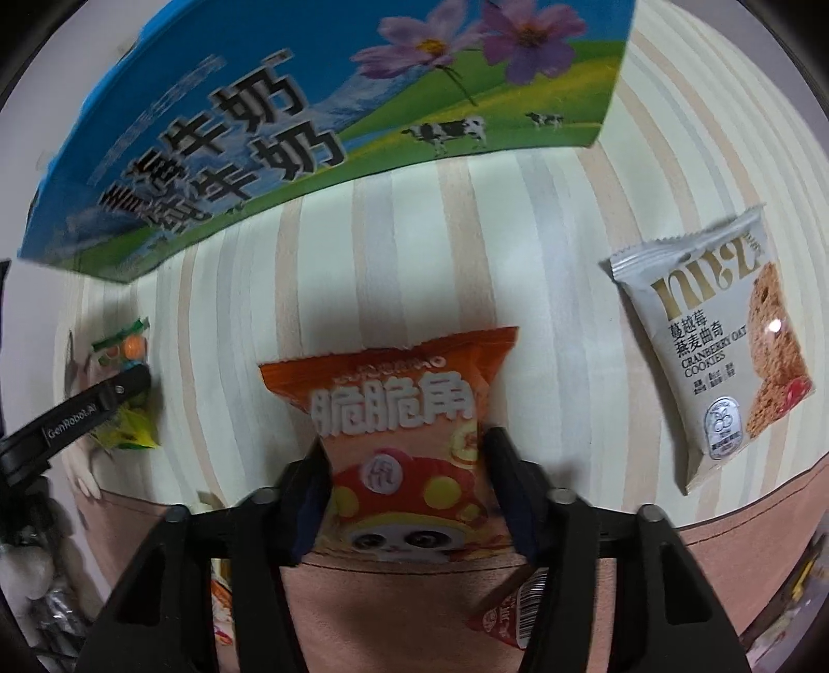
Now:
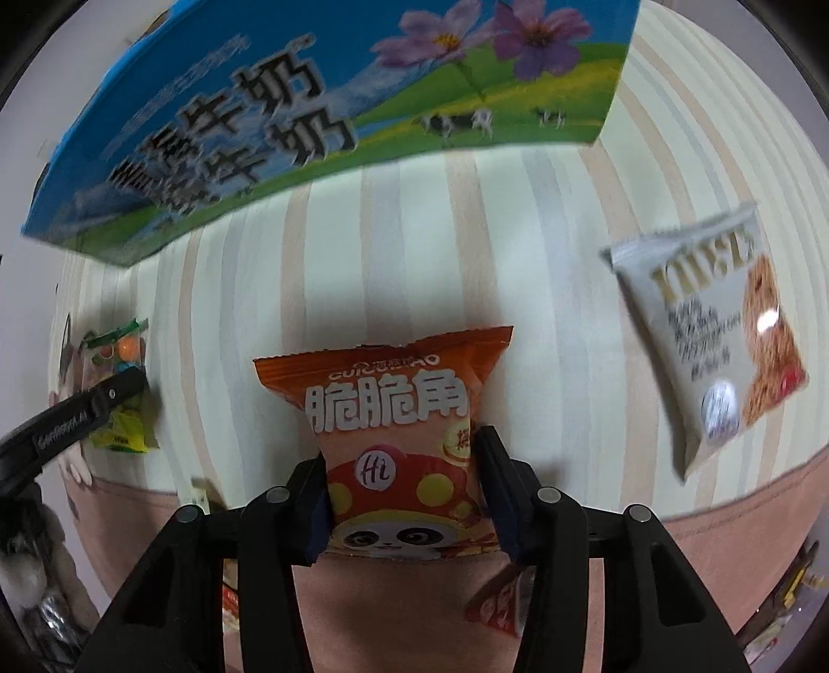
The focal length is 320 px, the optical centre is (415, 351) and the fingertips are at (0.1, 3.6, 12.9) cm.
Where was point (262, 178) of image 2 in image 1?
[252, 195]
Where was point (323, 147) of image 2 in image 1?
[311, 162]
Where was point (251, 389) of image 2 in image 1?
[250, 398]
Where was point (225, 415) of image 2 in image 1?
[226, 424]
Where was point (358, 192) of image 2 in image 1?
[349, 205]
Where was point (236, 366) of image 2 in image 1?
[235, 377]
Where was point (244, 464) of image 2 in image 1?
[246, 470]
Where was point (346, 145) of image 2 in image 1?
[335, 158]
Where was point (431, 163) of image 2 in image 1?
[424, 173]
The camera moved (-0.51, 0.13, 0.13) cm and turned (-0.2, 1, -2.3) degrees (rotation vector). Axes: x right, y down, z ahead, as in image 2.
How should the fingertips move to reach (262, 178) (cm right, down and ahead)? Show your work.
Same point in image 1: (252, 195)
Lens distortion: large, but it has little effect on this depth
With the camera's turn undone = (252, 195) rotated by (0.2, -1, 2.3) degrees = (251, 186)
Parallax in x = 251 − 262 = -11 px
Pixels from centre = 251 − 415 = -164 px
Depth = (focal length × move right − pixels from centre × move ahead) / parallax = (320 × (-0.51) − (-164) × 0.13) / (-11) = (-163.2 − (-21.32)) / (-11) = -141.88 / (-11) = 12.9 cm
Right of the camera ≈ -7.7 cm
Down from the camera ≈ -8.7 cm
Offset = (right, down, depth) − fingertips = (-7.7, -8.7, 12.9) − (0.1, 3.6, 12.9) = (-7.8, -12.3, 0.0) cm
If I closed now, would that point be between the fingertips? no
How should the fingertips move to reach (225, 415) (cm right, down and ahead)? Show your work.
Same point in image 1: (226, 424)
Lens distortion: too large to triangulate
Depth by eye ≈ 13.0 cm
Right of the camera ≈ -9.0 cm
Down from the camera ≈ 3.0 cm
Offset = (right, down, depth) − fingertips = (-9.0, 3.0, 13.0) − (0.1, 3.6, 12.9) = (-9.1, -0.6, 0.1) cm
If I closed now, would that point be between the fingertips? no
